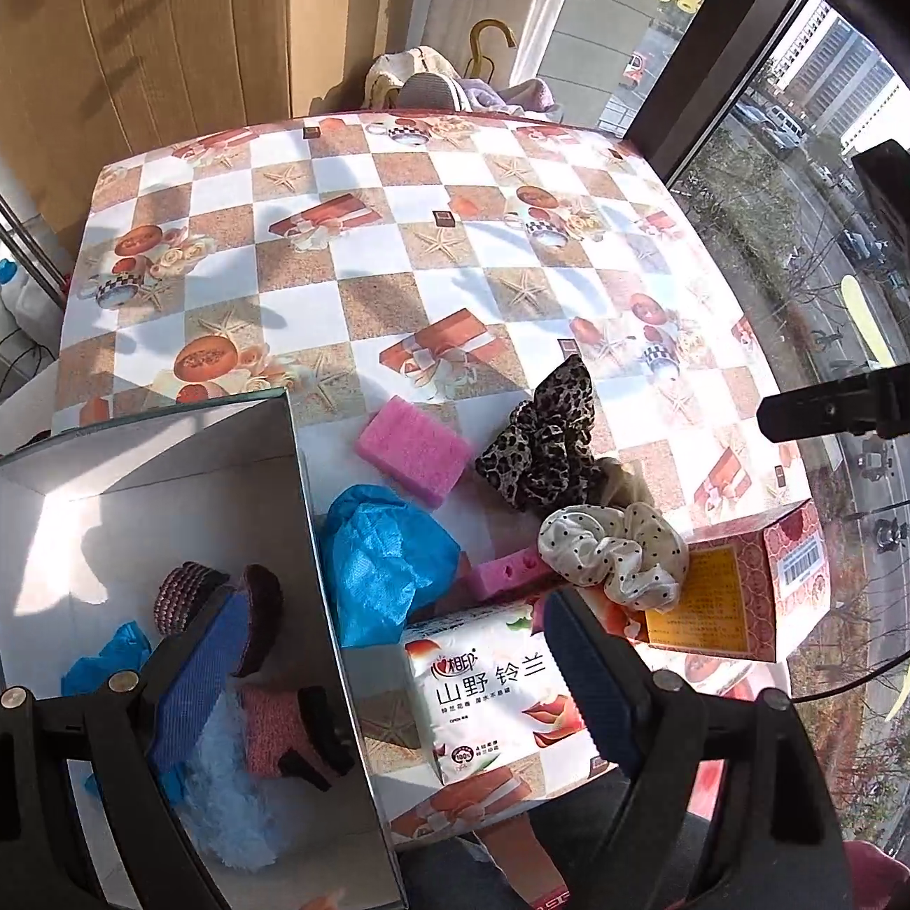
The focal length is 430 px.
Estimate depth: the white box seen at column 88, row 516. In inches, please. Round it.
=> 10 in, roughly.
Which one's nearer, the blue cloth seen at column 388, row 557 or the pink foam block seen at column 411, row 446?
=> Closer: the blue cloth
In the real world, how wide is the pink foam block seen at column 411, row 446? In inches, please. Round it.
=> Close to 3 in.
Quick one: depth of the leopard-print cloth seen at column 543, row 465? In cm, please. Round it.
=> Depth: 28 cm.
